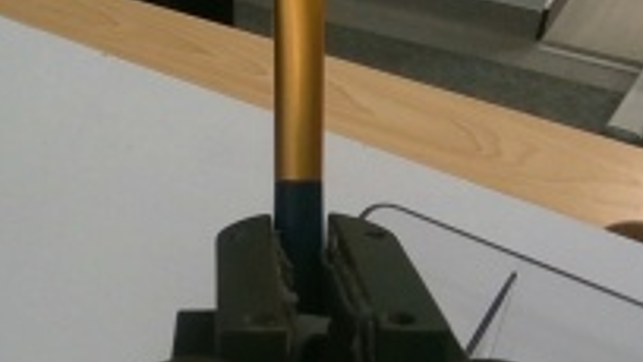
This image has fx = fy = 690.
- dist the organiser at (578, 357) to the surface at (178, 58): 34.7 cm
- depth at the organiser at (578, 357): 24.6 cm
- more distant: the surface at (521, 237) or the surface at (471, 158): the surface at (471, 158)
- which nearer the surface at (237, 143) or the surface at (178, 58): the surface at (237, 143)
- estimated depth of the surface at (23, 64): 44.8 cm
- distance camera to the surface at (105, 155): 37.8 cm
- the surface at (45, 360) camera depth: 27.4 cm
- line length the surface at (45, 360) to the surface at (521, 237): 22.4 cm
